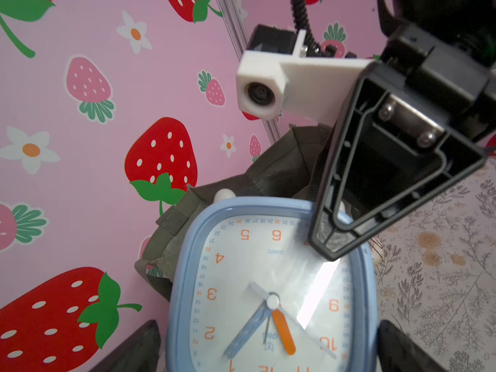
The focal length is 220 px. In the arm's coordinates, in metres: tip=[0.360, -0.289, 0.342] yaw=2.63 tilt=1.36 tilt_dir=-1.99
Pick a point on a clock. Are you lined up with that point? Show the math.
Clock: pixel (271, 288)
Where the gripper would land if lowered straight down: (277, 334)
Offset right in the picture ≈ 0.001 m
Offset up in the picture ≈ 0.017 m
Picture right, in the arm's axes = (cos(yaw), sin(yaw)) = (cos(2.63), sin(2.63)) = (-0.872, 0.490)
Picture up, in the arm's axes = (-sin(yaw), cos(yaw)) = (-0.490, -0.872)
Move = offset right × picture right + offset up × picture up = 0.001 × (-0.872, 0.490) + 0.017 × (-0.490, -0.872) = (-0.009, -0.014) m
Target = tip + move = (0.360, -0.289) + (-0.009, -0.014) = (0.351, -0.303) m
Length of the move = √((-0.009)² + (-0.014)²) = 0.017 m
Lined up (within 0.02 m)? 0.017 < 0.02, so yes
